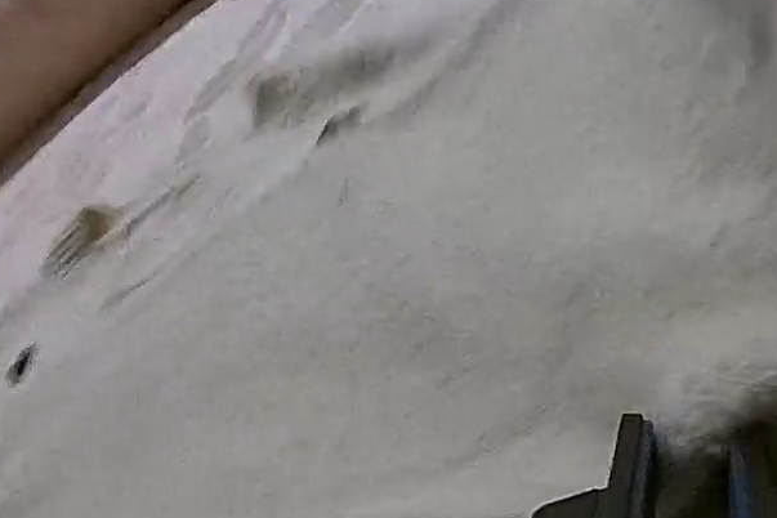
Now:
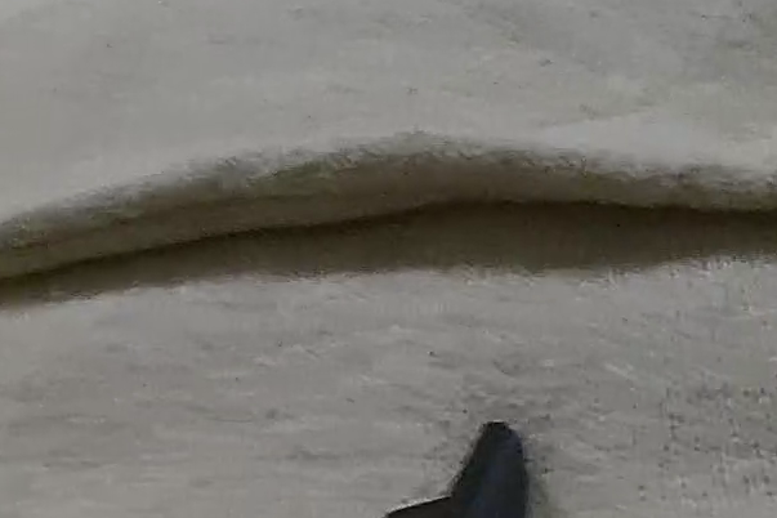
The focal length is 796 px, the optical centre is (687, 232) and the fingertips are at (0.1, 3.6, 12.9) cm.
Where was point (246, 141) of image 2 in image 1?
out of view
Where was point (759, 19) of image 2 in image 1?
[619, 279]
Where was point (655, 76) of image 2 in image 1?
[537, 376]
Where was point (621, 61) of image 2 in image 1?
[509, 361]
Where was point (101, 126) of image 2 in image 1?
[134, 493]
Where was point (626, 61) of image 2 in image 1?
[513, 360]
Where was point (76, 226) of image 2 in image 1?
out of view
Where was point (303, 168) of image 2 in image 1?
out of view
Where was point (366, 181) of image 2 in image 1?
out of view
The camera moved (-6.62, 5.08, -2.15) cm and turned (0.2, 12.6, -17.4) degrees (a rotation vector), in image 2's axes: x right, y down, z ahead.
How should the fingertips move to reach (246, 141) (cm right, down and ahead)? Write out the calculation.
Same point in image 1: out of view, so can't triangulate
Depth ~ 15.1 cm
Right of the camera ~ -9.4 cm
Down from the camera ~ -2.0 cm
Offset = (right, down, depth) - fingertips = (-9.4, -2.0, 15.1) - (0.1, 3.6, 12.9) = (-9.5, -5.6, 2.2) cm
Between the fingers? no
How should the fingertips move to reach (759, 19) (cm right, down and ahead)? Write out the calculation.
Same point in image 1: (619, 279)
Lens distortion: small
Corrected for the turn = (619, 279) rotated by (-0.2, -12.6, 17.4) degrees = (427, 233)
Shift in x = 427 - 759 = -332 px
Pixels from centre = 427 - 687 = -260 px
Depth = (focal length * move right - pixels from centre * move ahead) / shift = (796 * (-6.62) - (-260) * (-2.15)) / (-332) = (-5269.52 - 559) / (-332) = -5828.52 / (-332) = 17.6 cm
Right of the camera = (x - centre x) * depth / focal length = (759 - 687) * 17.6 / 796 = 1.6 cm
Down from the camera = (y - centre y) * depth / focal length = (19 - 232) * 17.6 / 796 = -4.7 cm
Offset = (right, down, depth) - fingertips = (1.6, -4.7, 17.6) - (0.1, 3.6, 12.9) = (1.5, -8.3, 4.7) cm
Between the fingers? no
